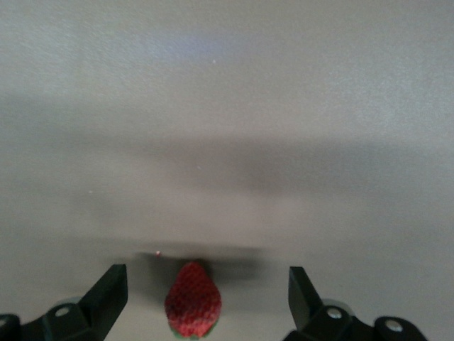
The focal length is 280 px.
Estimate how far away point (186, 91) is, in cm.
14.4
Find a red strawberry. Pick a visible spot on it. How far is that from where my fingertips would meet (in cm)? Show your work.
Where the fingertips would meet: pixel (210, 271), depth ~ 16.4 cm
Red strawberry: pixel (193, 300), depth ~ 14.7 cm
Ahead = object depth - fingertip depth = 14.7 - 16.4 = -1.7 cm
Right of the fingertips ~ -0.8 cm
Down from the fingertips ~ 1.0 cm
Distance = sqrt(ahead**2 + right**2 + down**2) = sqrt((-1.7)**2 + (-0.8)**2 + 1.0**2) = 2.1 cm
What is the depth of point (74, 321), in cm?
10.0
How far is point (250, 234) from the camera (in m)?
0.164
